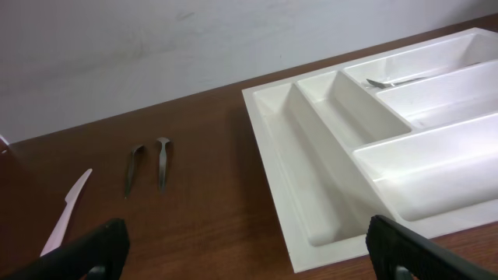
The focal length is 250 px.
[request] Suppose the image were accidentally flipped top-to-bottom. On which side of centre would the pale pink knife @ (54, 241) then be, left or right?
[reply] left
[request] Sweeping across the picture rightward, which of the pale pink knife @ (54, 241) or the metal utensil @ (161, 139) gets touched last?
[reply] the metal utensil
